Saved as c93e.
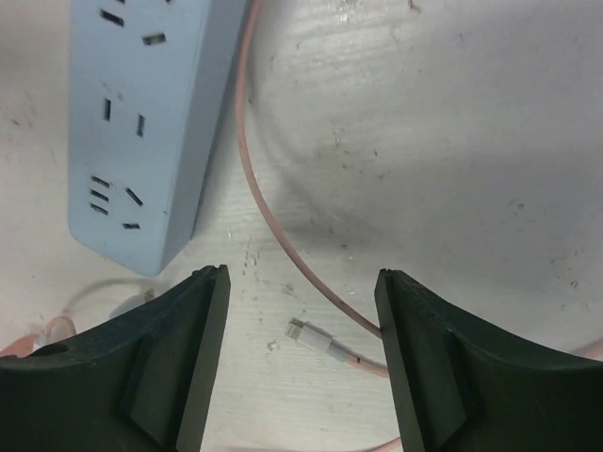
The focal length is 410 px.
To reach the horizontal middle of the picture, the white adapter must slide right.
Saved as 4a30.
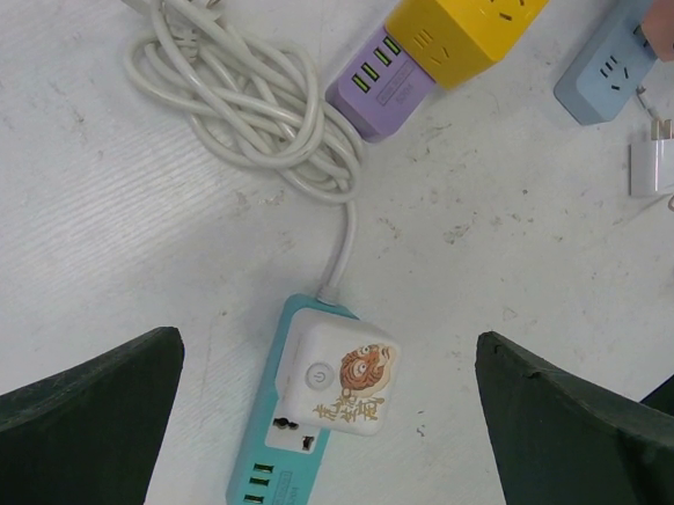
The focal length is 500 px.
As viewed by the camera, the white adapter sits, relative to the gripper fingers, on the right.
